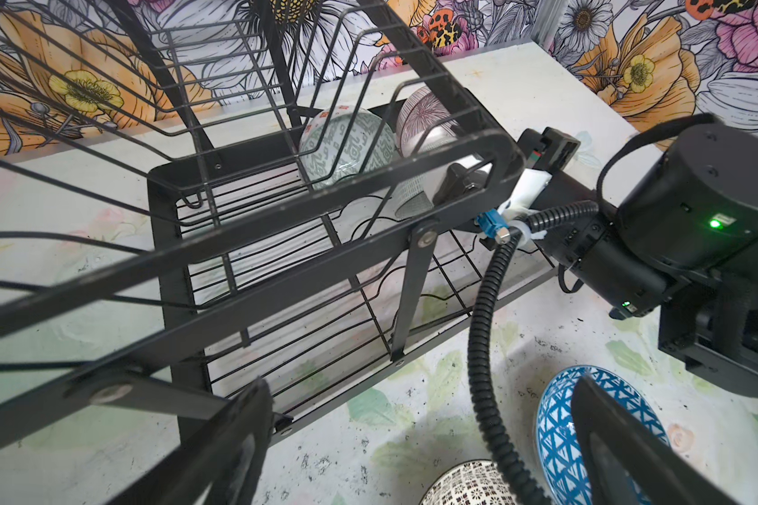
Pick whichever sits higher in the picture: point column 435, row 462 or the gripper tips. the gripper tips
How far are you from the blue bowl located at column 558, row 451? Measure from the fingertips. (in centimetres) 22.9 centimetres
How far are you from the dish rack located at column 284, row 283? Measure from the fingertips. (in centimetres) 5.4 centimetres
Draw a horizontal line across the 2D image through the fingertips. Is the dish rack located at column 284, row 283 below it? no
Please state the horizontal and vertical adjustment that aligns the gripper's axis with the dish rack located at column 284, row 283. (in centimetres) left: 4.2 centimetres / up: 3.0 centimetres
